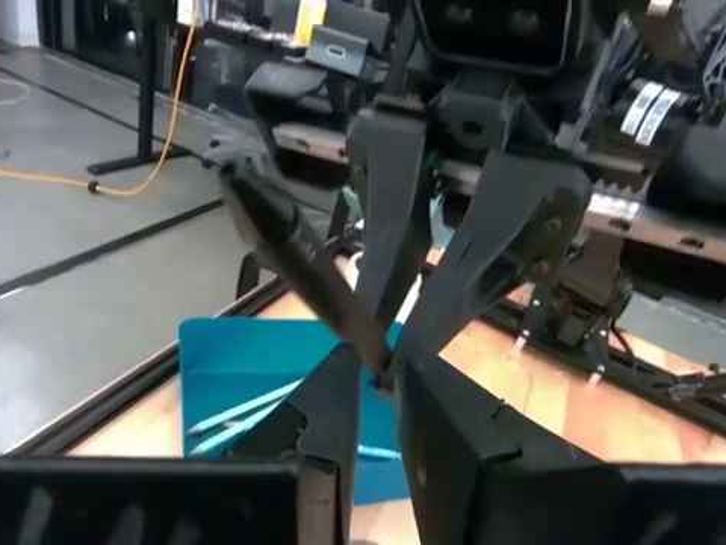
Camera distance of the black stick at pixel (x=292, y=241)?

0.08 m.

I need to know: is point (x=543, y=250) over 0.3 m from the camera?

No.

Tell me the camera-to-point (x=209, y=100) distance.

3.14 m.

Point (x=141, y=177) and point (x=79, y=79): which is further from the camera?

Point (x=79, y=79).

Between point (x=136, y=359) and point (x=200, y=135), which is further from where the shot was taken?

Point (x=200, y=135).

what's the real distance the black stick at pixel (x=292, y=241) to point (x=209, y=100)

3.41 m.

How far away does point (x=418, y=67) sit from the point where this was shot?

0.17 m.

